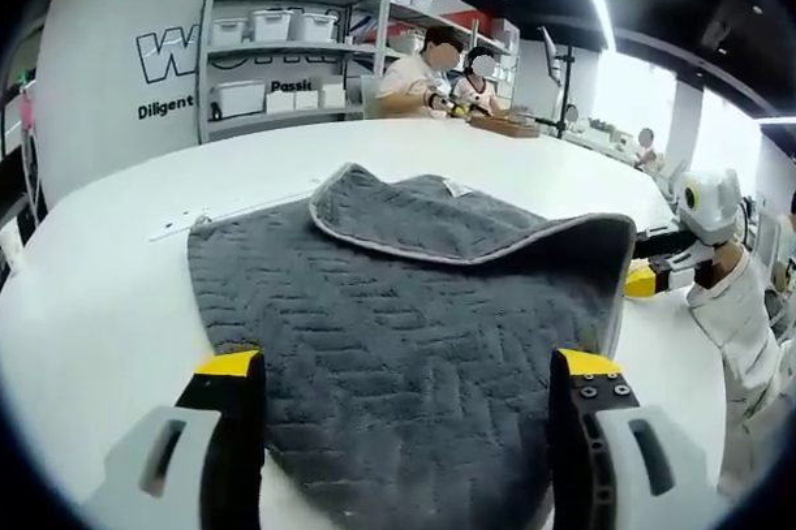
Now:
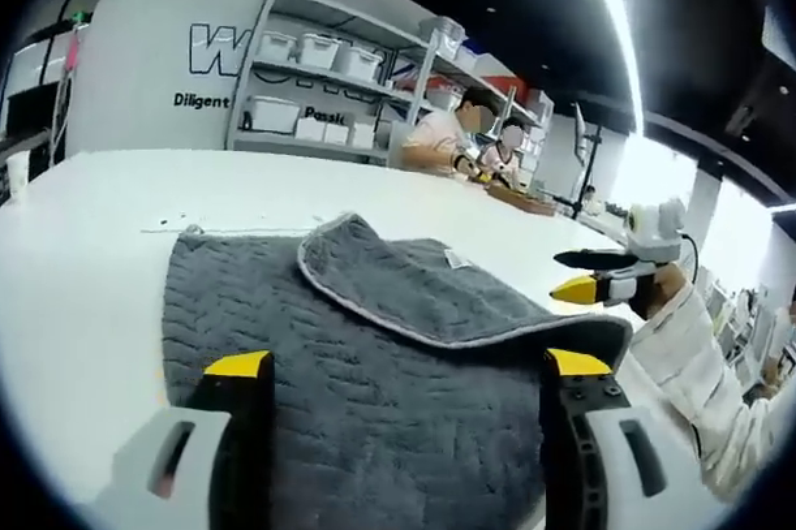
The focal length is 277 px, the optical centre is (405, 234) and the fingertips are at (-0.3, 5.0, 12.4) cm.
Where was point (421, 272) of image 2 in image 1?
[429, 204]
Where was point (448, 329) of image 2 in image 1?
[467, 248]
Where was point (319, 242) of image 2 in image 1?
[328, 197]
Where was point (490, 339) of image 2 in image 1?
[508, 248]
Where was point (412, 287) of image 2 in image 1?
[424, 218]
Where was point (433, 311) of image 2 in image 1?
[449, 235]
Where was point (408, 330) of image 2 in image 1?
[432, 255]
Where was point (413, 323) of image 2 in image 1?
[435, 249]
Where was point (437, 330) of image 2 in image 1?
[458, 250]
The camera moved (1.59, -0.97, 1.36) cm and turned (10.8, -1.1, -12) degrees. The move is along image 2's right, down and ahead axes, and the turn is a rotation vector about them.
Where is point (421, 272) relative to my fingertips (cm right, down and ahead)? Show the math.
Match in image 1: (429, 204)
Lens distortion: small
Without the rotation = (429, 204) rotated by (-10.8, 1.1, 12) degrees = (435, 262)
Shift in x = 435 - 421 = 14 px
Pixels from centre = 435 - 405 = 30 px
Depth = (focal length * move right - pixels from centre * move ahead) / shift = (277 * 1.59 - 30 * 1.36) / 14 = (440.43 - 40.8) / 14 = 399.63 / 14 = 28.5 cm
Right of the camera = (x - centre x) * depth / focal length = (421 - 405) * 28.5 / 277 = 1.6 cm
Down from the camera = (y - centre y) * depth / focal length = (272 - 234) * 28.5 / 277 = 3.9 cm
From the fingertips = (right, down, depth) - fingertips = (1.6, 3.9, 28.5) - (-0.3, 5.0, 12.4) = (1.9, -1.1, 16.1) cm
Between the fingers? no
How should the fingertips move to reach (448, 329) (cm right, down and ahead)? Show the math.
Match in image 1: (467, 248)
Lens distortion: small
Without the rotation = (467, 248) rotated by (-10.8, 1.1, 12) degrees = (465, 315)
Shift in x = 465 - 448 = 17 px
Pixels from centre = 465 - 405 = 60 px
Depth = (focal length * move right - pixels from centre * move ahead) / shift = (277 * 1.59 - 60 * 1.36) / 17 = (440.43 - 81.6) / 17 = 358.83 / 17 = 21.1 cm
Right of the camera ~ 3.4 cm
Down from the camera ~ 7.6 cm
From the fingertips = (right, down, depth) - fingertips = (3.4, 7.6, 21.1) - (-0.3, 5.0, 12.4) = (3.7, 2.6, 8.7) cm
Between the fingers? no
